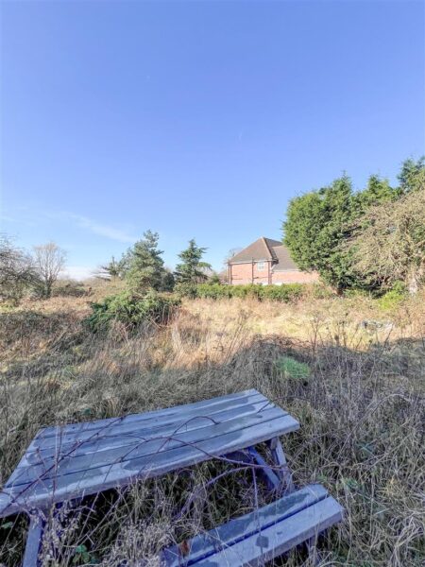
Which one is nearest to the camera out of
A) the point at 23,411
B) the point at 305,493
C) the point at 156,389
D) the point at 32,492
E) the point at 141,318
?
the point at 32,492

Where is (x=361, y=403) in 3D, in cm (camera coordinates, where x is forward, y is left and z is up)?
(208, -121, -97)

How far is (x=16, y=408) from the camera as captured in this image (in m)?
2.07

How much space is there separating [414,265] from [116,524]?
31.9ft

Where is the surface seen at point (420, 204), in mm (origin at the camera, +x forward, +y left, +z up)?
(7316, -5950, 2253)

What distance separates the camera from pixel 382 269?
855 cm

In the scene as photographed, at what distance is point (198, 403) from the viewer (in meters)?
1.84

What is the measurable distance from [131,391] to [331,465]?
181 cm

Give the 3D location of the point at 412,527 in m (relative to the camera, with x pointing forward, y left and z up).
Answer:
(1.28, -1.00, -1.22)

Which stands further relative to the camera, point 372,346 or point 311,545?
point 372,346

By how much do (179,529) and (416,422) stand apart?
1819 mm

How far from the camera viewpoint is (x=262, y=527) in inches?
45.1

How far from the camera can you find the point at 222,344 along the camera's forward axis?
3.77 metres

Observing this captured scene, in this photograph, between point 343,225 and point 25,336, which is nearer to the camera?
point 25,336

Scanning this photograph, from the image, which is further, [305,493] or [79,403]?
[79,403]

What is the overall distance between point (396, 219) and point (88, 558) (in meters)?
9.51

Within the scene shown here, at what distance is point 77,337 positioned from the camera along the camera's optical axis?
518cm

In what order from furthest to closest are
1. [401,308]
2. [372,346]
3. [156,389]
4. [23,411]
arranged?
[401,308], [372,346], [156,389], [23,411]

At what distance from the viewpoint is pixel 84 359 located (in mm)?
3750

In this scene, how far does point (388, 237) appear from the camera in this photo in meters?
7.96

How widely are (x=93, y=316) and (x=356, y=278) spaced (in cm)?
1014

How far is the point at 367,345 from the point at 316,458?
2446 mm

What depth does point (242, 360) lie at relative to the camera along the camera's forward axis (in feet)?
10.3
